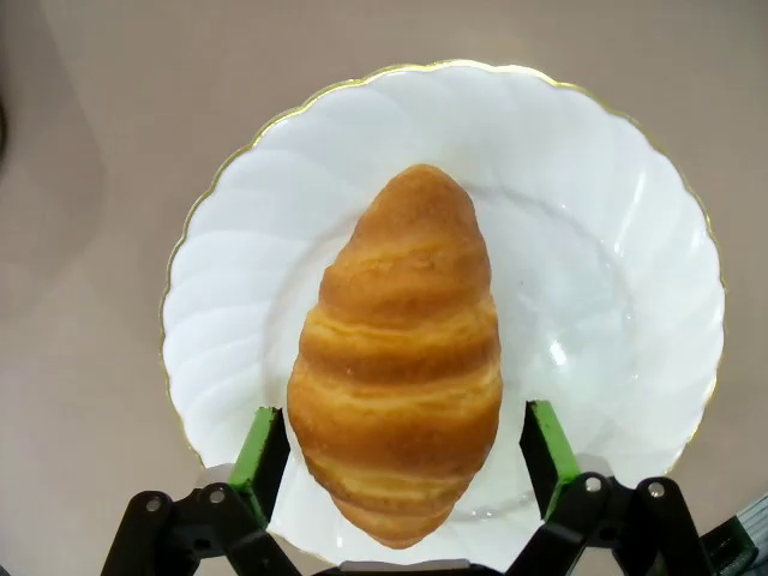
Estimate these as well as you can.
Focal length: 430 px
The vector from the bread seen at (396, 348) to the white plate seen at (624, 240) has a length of 8.6 centimeters.
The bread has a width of 6.1 centimeters.
